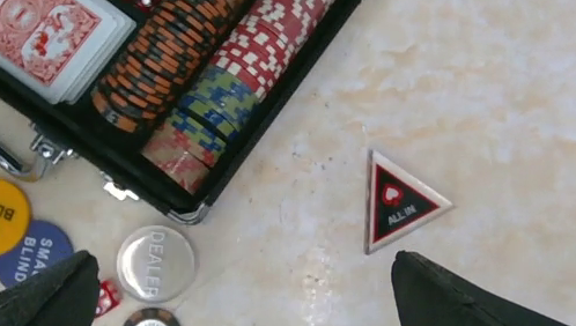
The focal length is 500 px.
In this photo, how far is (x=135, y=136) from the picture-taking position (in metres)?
0.298

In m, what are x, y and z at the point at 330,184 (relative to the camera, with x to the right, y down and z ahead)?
(0.028, 0.015, 0.341)

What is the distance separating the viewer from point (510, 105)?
37.2 centimetres

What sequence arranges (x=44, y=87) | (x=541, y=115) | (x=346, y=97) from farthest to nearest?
(x=541, y=115) > (x=346, y=97) > (x=44, y=87)

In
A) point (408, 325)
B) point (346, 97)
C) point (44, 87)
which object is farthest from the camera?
point (346, 97)

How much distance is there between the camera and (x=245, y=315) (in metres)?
0.321

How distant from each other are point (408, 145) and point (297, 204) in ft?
0.293

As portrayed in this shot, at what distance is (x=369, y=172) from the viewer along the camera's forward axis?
13.67 inches

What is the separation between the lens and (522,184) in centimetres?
36.6

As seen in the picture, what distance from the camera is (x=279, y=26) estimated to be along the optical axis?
0.980 ft

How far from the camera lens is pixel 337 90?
0.350 meters

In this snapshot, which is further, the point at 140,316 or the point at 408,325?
the point at 140,316

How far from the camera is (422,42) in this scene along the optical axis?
1.201ft

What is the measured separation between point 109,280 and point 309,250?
131 millimetres

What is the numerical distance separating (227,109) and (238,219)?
78mm

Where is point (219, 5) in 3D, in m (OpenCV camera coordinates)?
(-0.041, -0.093, 0.298)

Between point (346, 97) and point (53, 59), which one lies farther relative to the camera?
point (346, 97)

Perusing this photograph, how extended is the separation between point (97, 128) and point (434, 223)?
23.0 centimetres

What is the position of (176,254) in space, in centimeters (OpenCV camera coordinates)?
(-7.2, 5.9, 31.5)

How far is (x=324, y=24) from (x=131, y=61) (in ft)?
0.398

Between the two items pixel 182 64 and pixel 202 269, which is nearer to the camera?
pixel 182 64

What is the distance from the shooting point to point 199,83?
0.292m

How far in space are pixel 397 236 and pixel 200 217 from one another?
0.449 ft
